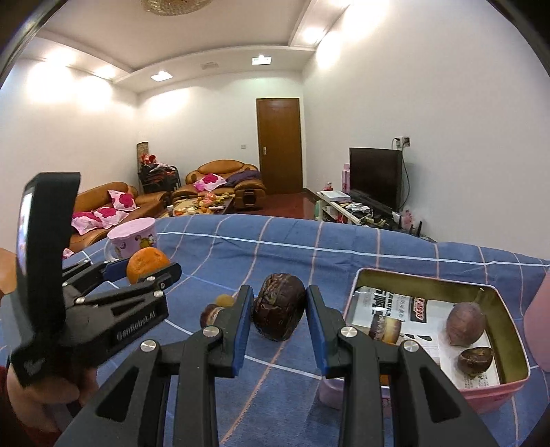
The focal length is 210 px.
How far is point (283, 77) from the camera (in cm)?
352.9
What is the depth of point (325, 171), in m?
3.18
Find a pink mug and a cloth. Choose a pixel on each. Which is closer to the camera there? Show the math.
Pink mug: pixel (136, 235), depth ≈ 29.8 cm
Cloth: pixel (237, 177), depth ≈ 350.4 cm
Depths: 29.8 < 350.4
Closer: pink mug
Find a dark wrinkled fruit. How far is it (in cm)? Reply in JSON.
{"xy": [279, 304], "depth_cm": 10.0}
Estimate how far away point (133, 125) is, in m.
3.32
